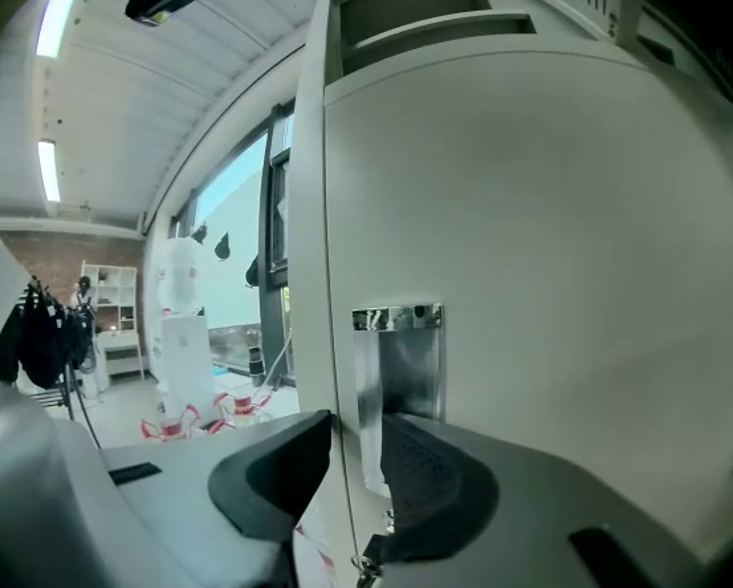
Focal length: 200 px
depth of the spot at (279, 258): 1.164 m
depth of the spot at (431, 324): 0.086 m
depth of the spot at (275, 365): 1.111 m
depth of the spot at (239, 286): 1.388 m
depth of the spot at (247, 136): 1.512 m
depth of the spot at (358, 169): 0.105 m
